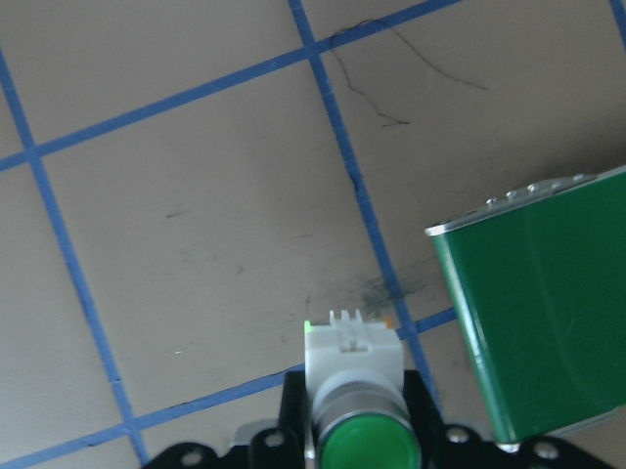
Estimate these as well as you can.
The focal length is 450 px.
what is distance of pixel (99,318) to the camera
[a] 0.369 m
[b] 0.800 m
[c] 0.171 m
[a]
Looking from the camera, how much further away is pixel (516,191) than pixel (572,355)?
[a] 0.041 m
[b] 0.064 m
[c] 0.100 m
[b]
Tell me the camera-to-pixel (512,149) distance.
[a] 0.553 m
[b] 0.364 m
[b]
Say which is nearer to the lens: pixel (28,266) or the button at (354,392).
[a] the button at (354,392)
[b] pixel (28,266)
[a]
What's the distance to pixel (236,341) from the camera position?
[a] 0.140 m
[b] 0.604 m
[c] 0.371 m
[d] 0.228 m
[c]
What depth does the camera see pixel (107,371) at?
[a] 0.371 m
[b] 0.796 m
[a]
